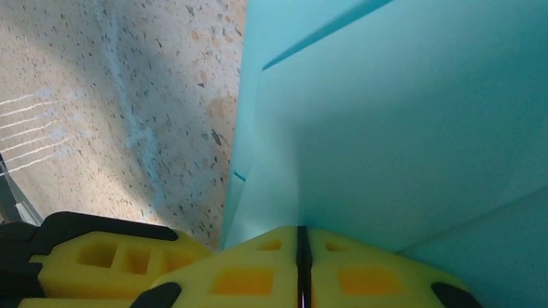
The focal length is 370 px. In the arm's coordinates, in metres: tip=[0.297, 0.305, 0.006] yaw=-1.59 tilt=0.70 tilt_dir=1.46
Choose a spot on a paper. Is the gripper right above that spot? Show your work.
Paper: at (419, 68)
Going straight down, the gripper lands at: (307, 242)
Gap right in the image ≈ 0.024 m
Gap up in the image ≈ 0.050 m
Image right, in the arm's axes = (cos(yaw), sin(yaw)) = (cos(-1.59), sin(-1.59)) = (-0.019, -1.000)
Image up, in the arm's axes = (-sin(yaw), cos(yaw)) = (1.000, -0.019)
Move = gap right * image right + gap up * image up = 0.024 * (-0.019, -1.000) + 0.050 * (1.000, -0.019) = (0.050, -0.025) m
Target = tip + move = (0.297, 0.305) + (0.050, -0.025) = (0.347, 0.280) m
Length of the move = sqrt(0.050^2 + (-0.025)^2) = 0.056 m
Lined up (within 0.02 m)? 0.056 >= 0.02, so no
